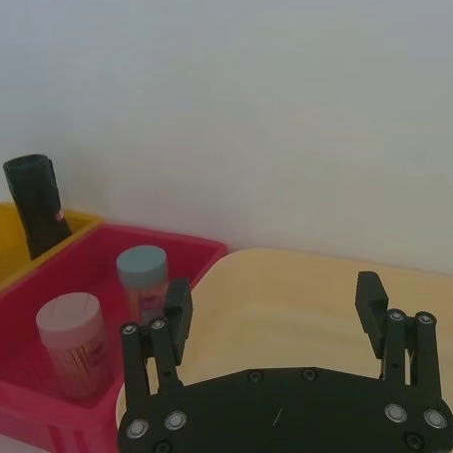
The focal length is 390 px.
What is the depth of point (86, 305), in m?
0.328
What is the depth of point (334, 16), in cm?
32.2
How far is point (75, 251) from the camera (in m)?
0.444
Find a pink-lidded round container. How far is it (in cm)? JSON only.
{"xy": [71, 325], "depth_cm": 30.9}
